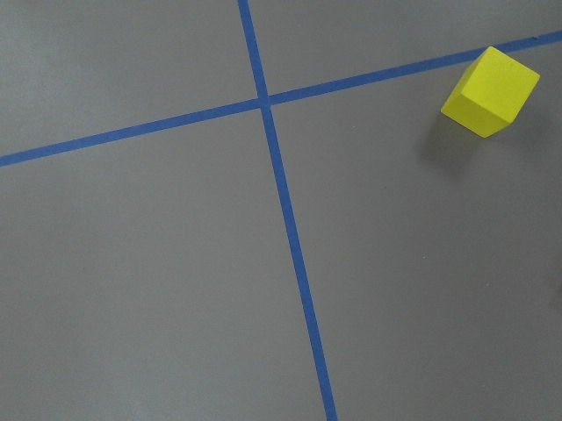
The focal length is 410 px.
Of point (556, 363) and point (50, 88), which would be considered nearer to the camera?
point (556, 363)

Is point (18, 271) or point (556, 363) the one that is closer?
point (556, 363)

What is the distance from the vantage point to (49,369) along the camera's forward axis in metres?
0.407

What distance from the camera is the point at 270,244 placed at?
40.0cm

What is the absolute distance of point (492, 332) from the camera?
386 mm

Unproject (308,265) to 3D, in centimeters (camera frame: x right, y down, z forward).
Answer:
(2.7, 5.2, 39.8)

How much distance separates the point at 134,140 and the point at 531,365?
1.451 ft

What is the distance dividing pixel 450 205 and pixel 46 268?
404 millimetres

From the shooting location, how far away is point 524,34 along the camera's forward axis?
39.5cm

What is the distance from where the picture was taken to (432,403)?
0.387 m

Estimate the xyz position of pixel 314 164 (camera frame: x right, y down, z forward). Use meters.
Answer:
(0.033, -0.047, 0.401)

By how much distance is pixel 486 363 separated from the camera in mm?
386

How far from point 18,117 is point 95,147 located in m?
0.089

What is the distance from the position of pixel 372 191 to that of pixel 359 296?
0.103 m

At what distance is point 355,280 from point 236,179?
0.153 meters

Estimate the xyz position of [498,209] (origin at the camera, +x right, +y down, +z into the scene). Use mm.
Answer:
(208, -3, 390)

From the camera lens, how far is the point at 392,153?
398mm

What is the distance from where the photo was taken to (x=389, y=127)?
1.308ft

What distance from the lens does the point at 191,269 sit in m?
0.403

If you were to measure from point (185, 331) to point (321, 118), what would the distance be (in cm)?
24.9
